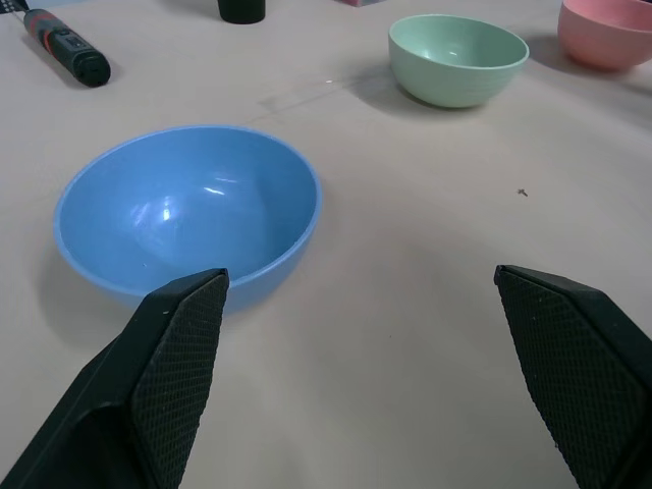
Guess how far the spot at pixel x=415, y=221 is from the lens. Answer: It's roughly 0.288 metres from the lens.
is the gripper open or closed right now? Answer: The gripper is open, with nothing held between its fingers.
For this image, determine the depth of the blue bowl located at x=187, y=208. Answer: Estimated at 0.270 metres.
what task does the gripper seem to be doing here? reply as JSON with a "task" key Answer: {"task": "handling tableware on a table, possibly stacking or rearranging it"}
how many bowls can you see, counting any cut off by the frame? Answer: Three bowls
Which one's further back, the spot at pixel x=593, y=88 or the spot at pixel x=391, y=44? Answer: It would be the spot at pixel x=593, y=88.
